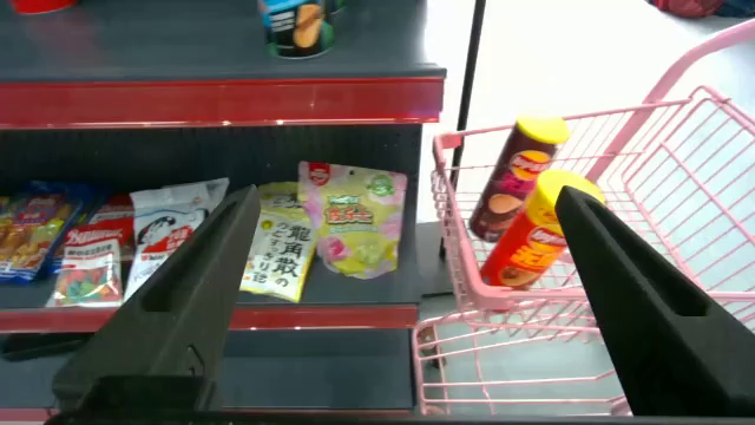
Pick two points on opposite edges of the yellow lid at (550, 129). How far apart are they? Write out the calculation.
Actual span ~ 6.1 cm
Endpoints: (518, 127), (569, 131)
Apparent span = sqrt((569 - 518)**2 + (131 - 127)**2) = 51 px
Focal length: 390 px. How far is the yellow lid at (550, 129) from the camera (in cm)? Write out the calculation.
Distance from the camera = focal length * actual span / apparent span = 390 * 6.1 / 51 = 46.6 cm
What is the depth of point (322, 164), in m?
0.601
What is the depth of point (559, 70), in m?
2.246
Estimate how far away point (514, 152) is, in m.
0.507
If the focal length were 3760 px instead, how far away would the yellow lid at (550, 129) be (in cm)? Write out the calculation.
Distance from the camera = focal length * actual span / apparent span = 3760 * 6.1 / 51 = 449.7 cm
